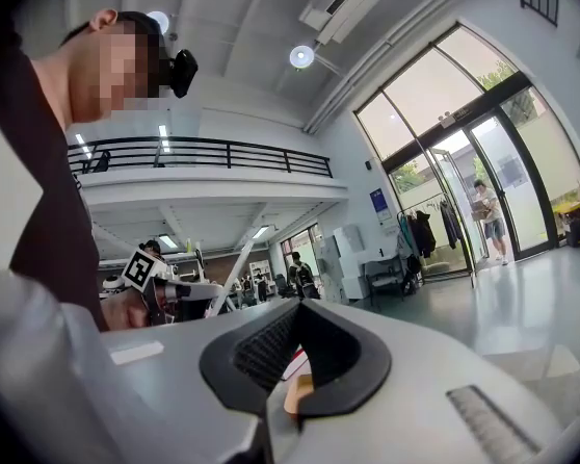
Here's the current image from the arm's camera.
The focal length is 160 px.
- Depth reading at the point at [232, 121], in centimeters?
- 322 centimeters
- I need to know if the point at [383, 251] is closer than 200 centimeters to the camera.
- no
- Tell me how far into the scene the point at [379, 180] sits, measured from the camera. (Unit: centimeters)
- 294 centimeters
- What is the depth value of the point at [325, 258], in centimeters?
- 400 centimeters
